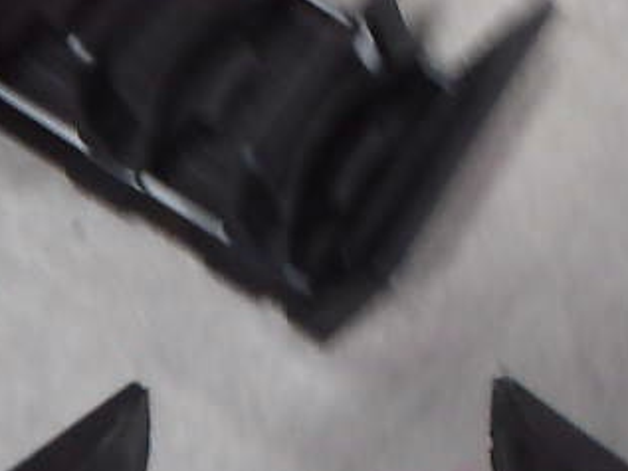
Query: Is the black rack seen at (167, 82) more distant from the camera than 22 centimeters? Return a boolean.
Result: true
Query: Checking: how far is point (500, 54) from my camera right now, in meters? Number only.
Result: 0.276
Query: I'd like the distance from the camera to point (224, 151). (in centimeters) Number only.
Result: 31.4
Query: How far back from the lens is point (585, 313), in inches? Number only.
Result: 13.4
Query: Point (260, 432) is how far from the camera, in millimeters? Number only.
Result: 297
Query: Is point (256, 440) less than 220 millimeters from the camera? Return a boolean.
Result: false
